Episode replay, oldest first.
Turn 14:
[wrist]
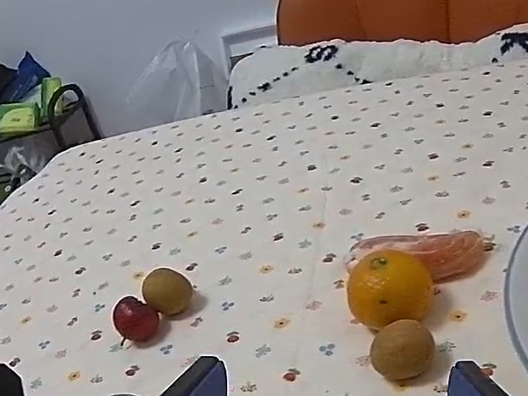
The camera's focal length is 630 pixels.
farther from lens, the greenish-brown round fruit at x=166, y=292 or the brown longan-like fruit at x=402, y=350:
The greenish-brown round fruit.
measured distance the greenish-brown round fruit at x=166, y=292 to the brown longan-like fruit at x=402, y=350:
14.2 centimetres.
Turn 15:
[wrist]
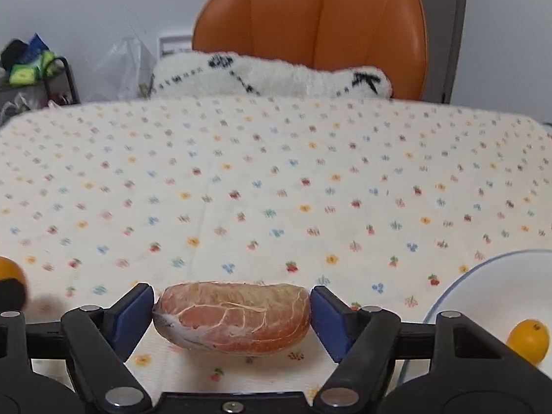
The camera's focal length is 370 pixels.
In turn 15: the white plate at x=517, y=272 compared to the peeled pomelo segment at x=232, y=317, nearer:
The peeled pomelo segment.
